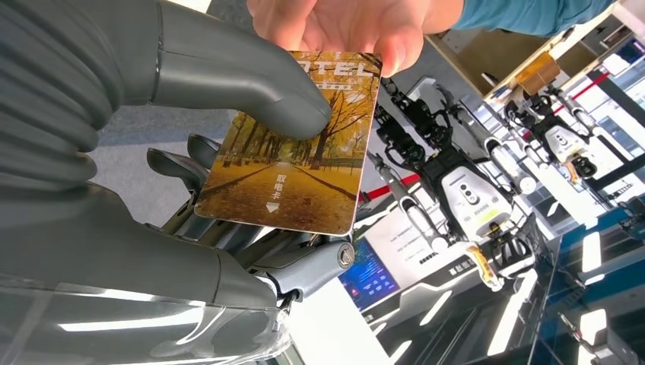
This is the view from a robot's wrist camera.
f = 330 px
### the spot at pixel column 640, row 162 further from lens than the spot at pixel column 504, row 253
yes

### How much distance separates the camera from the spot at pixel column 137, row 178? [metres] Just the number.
2.00

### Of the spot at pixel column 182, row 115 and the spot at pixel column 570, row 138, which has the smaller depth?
spot at pixel column 182, row 115

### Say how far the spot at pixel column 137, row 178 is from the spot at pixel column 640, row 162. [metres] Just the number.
6.04

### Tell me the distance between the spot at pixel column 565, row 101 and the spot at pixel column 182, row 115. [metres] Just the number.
3.79

